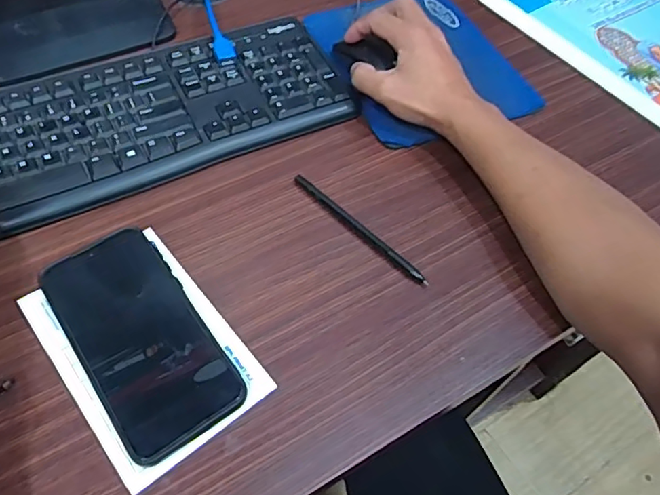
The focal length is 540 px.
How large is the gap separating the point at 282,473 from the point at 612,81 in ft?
1.63

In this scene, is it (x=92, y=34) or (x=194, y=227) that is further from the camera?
(x=92, y=34)

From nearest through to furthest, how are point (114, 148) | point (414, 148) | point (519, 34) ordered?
point (114, 148), point (414, 148), point (519, 34)

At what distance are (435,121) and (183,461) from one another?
328 mm

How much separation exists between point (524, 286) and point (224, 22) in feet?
1.46

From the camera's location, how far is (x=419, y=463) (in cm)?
62.4

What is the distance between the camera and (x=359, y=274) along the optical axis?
410mm

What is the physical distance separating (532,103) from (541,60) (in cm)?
10.3

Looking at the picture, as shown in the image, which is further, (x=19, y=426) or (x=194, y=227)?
(x=194, y=227)

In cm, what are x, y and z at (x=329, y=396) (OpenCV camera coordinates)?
(-0.1, 9.8, 35.4)

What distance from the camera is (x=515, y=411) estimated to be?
3.938 ft

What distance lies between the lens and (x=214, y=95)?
0.48 metres

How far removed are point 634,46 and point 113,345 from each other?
0.60 metres

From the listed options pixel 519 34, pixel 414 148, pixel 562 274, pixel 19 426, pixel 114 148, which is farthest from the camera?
pixel 519 34

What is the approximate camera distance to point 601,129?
527 millimetres

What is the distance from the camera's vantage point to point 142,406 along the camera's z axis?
324 millimetres

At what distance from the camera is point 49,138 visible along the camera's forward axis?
434 mm

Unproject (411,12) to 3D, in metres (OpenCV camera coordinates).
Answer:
(0.073, -0.212, 0.488)

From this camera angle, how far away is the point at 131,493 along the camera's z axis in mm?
310

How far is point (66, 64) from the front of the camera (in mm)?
503

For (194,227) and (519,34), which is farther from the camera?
(519,34)

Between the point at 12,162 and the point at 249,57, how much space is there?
23.1 cm

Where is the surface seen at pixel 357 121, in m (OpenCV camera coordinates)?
(0.026, -0.117, 0.501)
